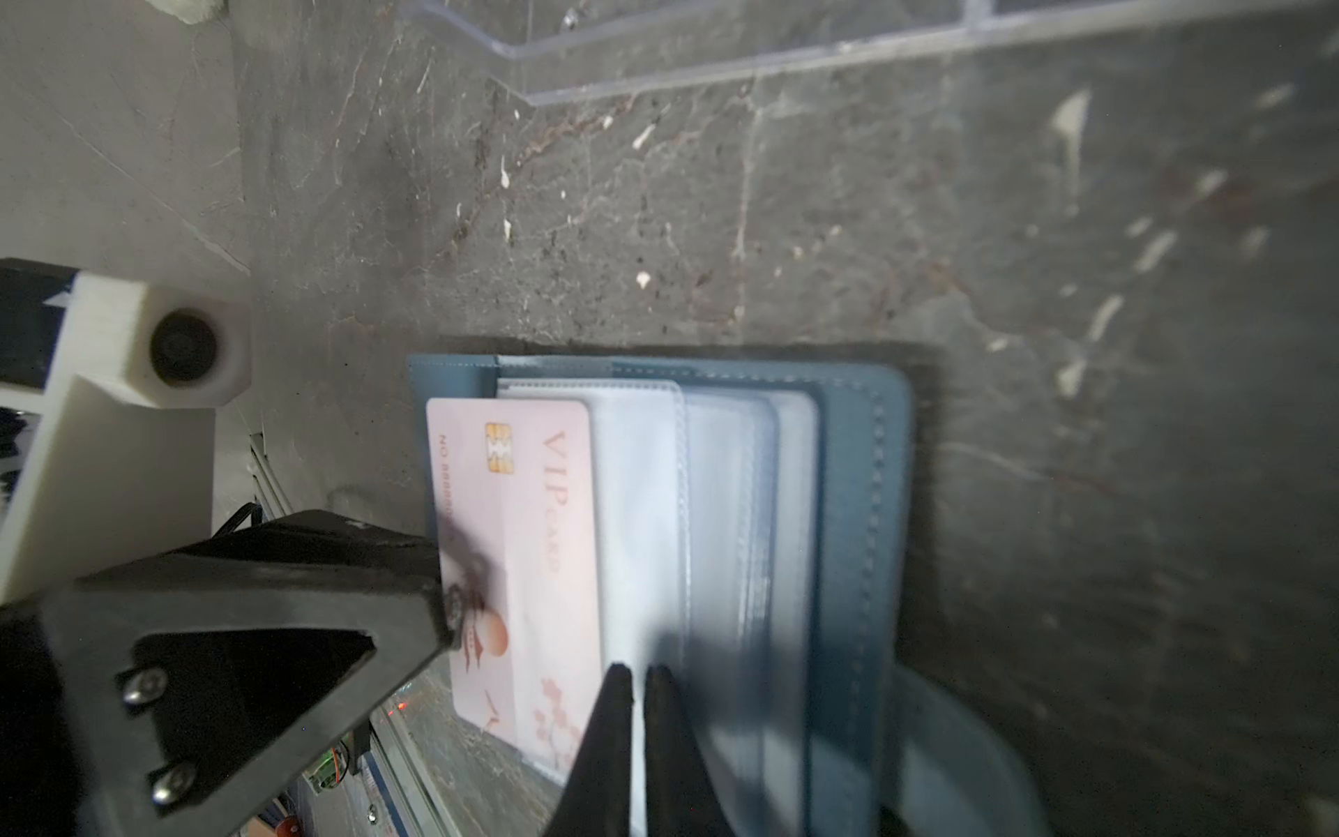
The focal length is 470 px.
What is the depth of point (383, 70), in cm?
18.0
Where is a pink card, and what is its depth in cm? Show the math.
Location: (513, 495)
Edge pixels: (507, 399), (526, 753)
Apparent size = √((526 − 507)² + (753 − 399)²) = 355 px
True size ≈ 8.5 cm
Depth = focal length × true size / apparent size = 470 × 8.5 / 355 = 11.3 cm
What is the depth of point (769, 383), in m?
0.075
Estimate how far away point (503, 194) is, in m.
0.131
